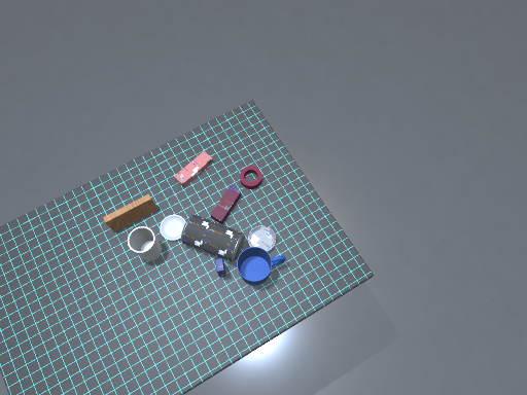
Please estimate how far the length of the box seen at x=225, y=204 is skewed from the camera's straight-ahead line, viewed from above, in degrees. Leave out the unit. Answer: 31
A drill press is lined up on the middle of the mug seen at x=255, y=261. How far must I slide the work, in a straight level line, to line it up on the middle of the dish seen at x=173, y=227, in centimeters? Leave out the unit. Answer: 20.4
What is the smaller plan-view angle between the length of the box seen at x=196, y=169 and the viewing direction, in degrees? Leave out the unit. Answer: 46
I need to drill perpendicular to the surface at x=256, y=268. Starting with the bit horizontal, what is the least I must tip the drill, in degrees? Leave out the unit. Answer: 90
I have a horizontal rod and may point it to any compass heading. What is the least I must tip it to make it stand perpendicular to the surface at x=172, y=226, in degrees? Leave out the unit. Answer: 89
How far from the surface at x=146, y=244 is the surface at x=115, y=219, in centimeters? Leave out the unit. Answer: 8.6
